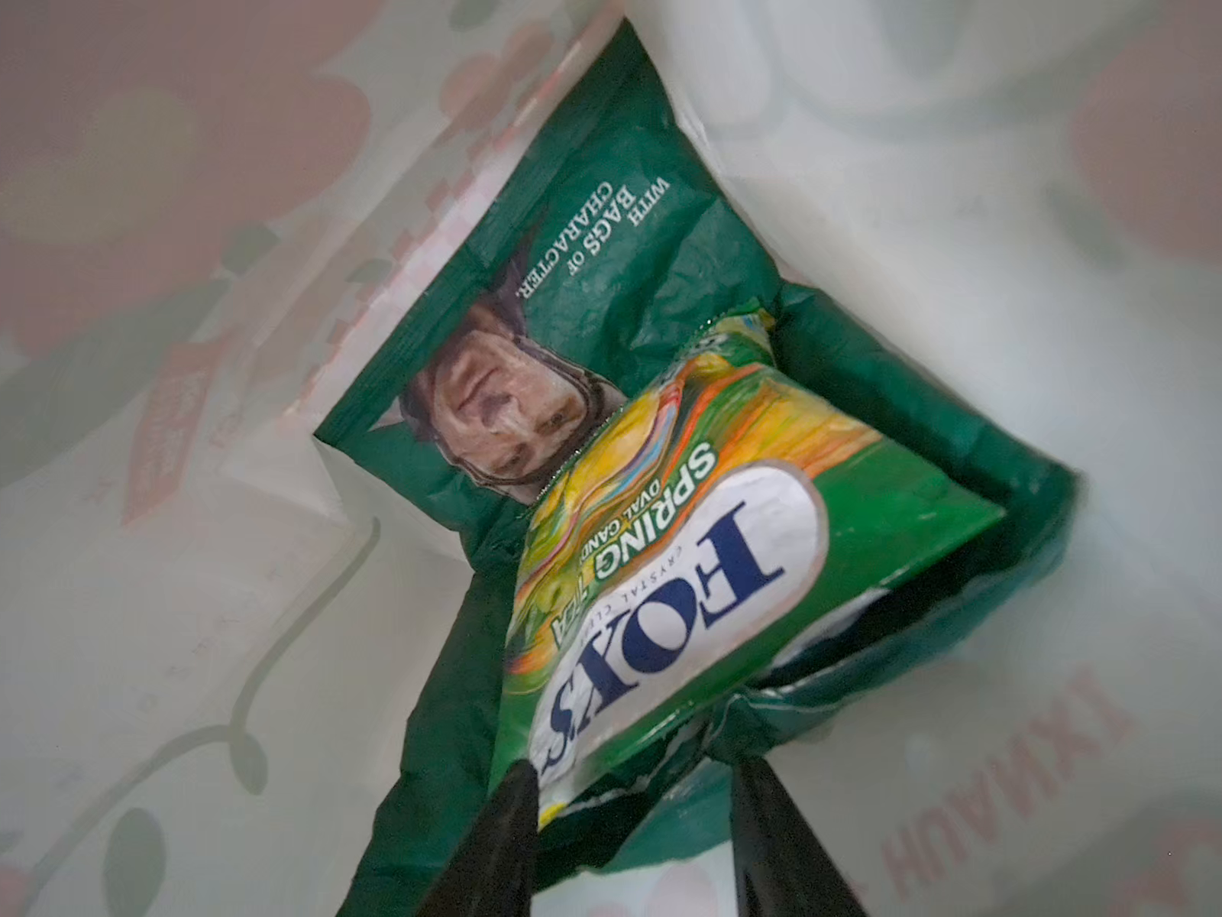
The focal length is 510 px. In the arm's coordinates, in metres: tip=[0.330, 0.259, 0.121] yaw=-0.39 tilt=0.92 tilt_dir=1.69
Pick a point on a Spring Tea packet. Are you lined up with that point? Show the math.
Spring Tea packet: pixel (739, 513)
Going straight down, the gripper lands at: (693, 765)
Offset right in the picture: about 0.017 m
Offset up in the picture: about 0.051 m
Picture right, in the arm's axes = (cos(yaw), sin(yaw)) = (cos(-0.39), sin(-0.39)) = (0.925, -0.380)
Picture up, in the arm's axes = (-sin(yaw), cos(yaw)) = (0.380, 0.925)
Move = offset right * picture right + offset up * picture up = 0.017 * (0.925, -0.380) + 0.051 * (0.380, 0.925) = (0.035, 0.041) m
Target = tip + move = (0.330, 0.259) + (0.035, 0.041) = (0.365, 0.300) m
Distance to move = sqrt(0.035^2 + 0.041^2) = 0.054 m
Lined up (within 0.02 m)? 0.054 >= 0.02, so no
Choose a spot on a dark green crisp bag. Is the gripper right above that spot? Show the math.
Dark green crisp bag: pixel (607, 256)
Going straight down, the gripper lands at: (693, 765)
Offset right in the picture: about -0.034 m
Offset up in the picture: about 0.154 m
Picture right, in the arm's axes = (cos(yaw), sin(yaw)) = (cos(-0.39), sin(-0.39)) = (0.925, -0.380)
Picture up, in the arm's axes = (-sin(yaw), cos(yaw)) = (0.380, 0.925)
Move = offset right * picture right + offset up * picture up = -0.034 * (0.925, -0.380) + 0.154 * (0.380, 0.925) = (0.027, 0.155) m
Target = tip + move = (0.330, 0.259) + (0.027, 0.155) = (0.357, 0.414) m
Distance to move = sqrt(0.027^2 + 0.155^2) = 0.157 m
Lined up (within 0.02 m)? 0.157 >= 0.02, so no
